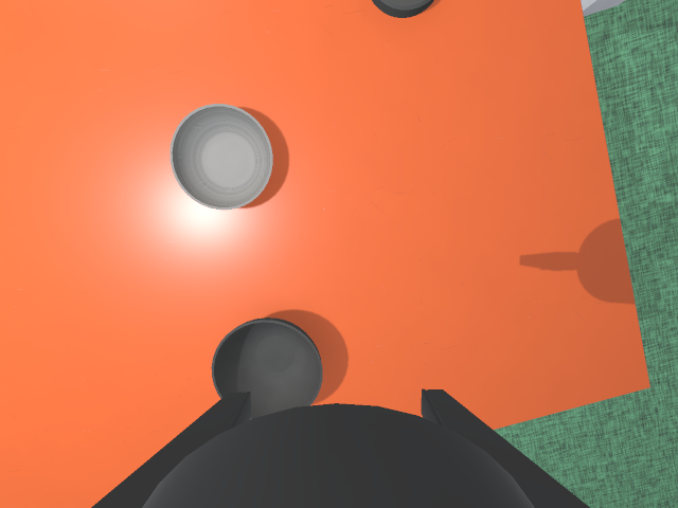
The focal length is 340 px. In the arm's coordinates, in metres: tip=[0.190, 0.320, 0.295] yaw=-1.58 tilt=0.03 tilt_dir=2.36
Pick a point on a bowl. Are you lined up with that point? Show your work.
Bowl: pixel (268, 365)
Going straight down, the gripper lands at: (340, 250)
Gap right in the picture ≈ -0.100 m
Gap up in the picture ≈ -0.159 m
Picture right, in the arm's axes = (cos(yaw), sin(yaw)) = (cos(-1.58), sin(-1.58)) = (-0.009, -1.000)
Picture up, in the arm's axes = (-sin(yaw), cos(yaw)) = (1.000, -0.009)
Move = gap right × picture right + gap up × picture up = -0.100 × (-0.009, -1.000) + (-0.159) × (1.000, -0.009) = (-0.158, 0.101) m
Goal = tip + move = (0.190, 0.320) + (-0.158, 0.101) = (0.032, 0.421) m
Length of the move = √((-0.158)² + 0.101²) = 0.188 m
Lined up (within 0.02 m)? 0.188 ≥ 0.02, so no
